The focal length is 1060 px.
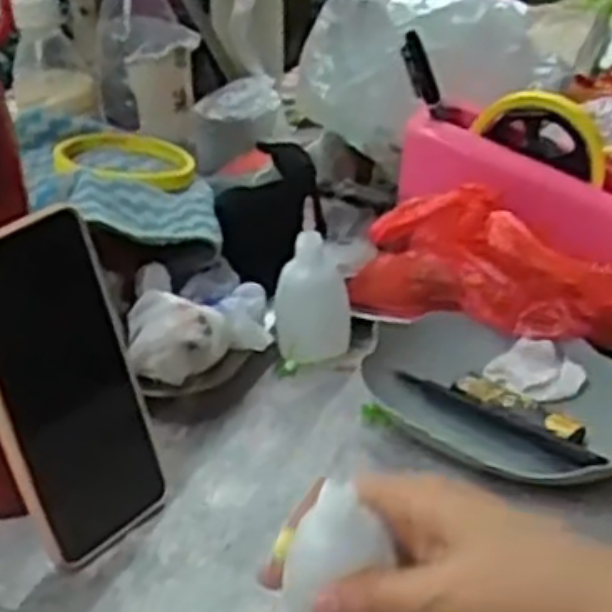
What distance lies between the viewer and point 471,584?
37.4 cm

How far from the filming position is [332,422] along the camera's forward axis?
58.7 cm

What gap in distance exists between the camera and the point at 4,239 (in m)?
0.458

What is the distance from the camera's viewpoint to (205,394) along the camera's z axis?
0.612m

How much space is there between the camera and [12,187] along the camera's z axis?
1.586 ft

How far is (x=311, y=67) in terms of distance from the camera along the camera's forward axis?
2.430ft

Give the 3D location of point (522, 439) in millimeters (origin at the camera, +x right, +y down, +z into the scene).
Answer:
(113, 70, 553)

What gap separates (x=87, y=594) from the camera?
48.4 centimetres

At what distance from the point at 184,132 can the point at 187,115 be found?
0.055ft

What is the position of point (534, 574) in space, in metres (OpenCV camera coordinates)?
(0.082, 0.096, 0.376)

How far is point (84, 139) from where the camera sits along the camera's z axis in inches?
29.06

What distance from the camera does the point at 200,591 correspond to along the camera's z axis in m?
0.480

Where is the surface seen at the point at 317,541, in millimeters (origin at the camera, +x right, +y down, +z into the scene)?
(4, 90, 400)
